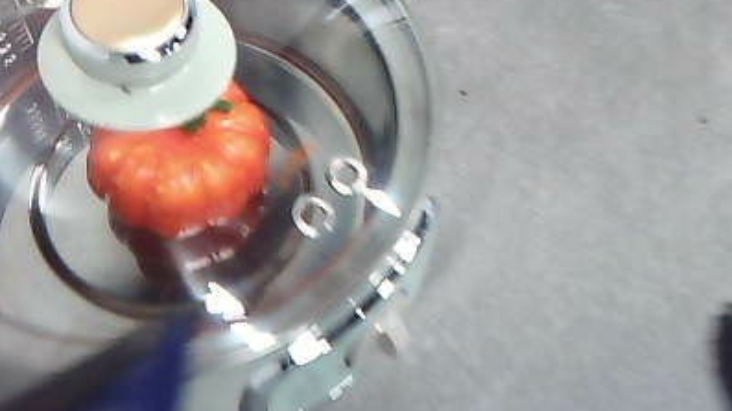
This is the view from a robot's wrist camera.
Operator: How far would my fingertips travel in a straight line to get to the lid at (148, 117)? No need to be exact.
Robot: 22 cm
